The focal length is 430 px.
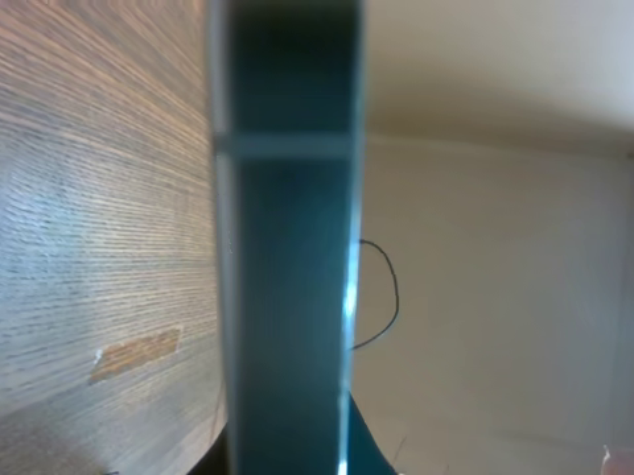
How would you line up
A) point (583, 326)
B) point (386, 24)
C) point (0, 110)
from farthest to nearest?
1. point (583, 326)
2. point (386, 24)
3. point (0, 110)

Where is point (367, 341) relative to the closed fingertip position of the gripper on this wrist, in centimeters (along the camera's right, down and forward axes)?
(12.1, 20.5, 89.6)

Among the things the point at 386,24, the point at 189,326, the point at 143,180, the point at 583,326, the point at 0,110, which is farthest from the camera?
the point at 583,326

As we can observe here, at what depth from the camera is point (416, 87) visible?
2.481 feet

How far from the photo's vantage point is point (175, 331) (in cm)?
27.9

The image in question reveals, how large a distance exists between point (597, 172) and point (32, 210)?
1077mm

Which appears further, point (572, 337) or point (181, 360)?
point (572, 337)

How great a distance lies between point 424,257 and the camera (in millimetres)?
983

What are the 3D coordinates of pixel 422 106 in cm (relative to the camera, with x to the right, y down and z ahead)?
(20.1, -25.2, 82.9)

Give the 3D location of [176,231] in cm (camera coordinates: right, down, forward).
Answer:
(-8.8, -0.4, 26.4)

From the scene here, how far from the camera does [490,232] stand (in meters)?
0.968

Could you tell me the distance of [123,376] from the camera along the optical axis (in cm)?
22.7

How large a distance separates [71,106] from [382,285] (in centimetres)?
87.8

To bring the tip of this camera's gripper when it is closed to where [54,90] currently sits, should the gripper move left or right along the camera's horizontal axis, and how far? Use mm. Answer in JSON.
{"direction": "left", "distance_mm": 94}

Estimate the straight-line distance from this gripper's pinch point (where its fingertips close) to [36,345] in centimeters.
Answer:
12.7

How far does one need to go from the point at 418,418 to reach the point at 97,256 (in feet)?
3.060

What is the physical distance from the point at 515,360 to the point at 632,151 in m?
0.514

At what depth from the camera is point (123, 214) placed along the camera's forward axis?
20.8 cm

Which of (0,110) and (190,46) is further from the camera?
(190,46)

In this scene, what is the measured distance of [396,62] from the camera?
675 millimetres

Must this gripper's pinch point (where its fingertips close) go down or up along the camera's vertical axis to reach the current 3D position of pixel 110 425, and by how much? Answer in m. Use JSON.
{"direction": "down", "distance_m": 0.065}

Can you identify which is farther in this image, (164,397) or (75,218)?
(164,397)

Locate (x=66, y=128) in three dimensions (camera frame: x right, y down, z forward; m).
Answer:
(-0.099, -0.043, 0.165)

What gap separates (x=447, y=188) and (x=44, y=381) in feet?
3.063

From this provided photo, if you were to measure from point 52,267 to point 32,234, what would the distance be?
0.69 inches

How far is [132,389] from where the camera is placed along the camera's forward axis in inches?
9.35

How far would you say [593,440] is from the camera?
92.5 centimetres
